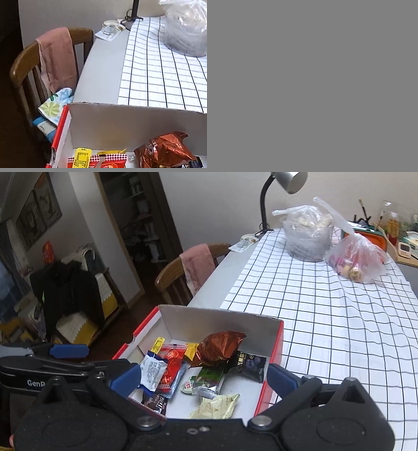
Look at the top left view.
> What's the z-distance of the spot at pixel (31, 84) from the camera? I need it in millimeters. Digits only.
769
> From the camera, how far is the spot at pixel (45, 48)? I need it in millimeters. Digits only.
796
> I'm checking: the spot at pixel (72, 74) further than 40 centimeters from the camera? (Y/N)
Y.
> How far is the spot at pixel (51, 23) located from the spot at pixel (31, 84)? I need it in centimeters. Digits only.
52.0
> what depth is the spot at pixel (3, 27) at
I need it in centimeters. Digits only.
271.1
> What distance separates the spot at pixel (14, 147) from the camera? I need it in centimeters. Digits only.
131.3
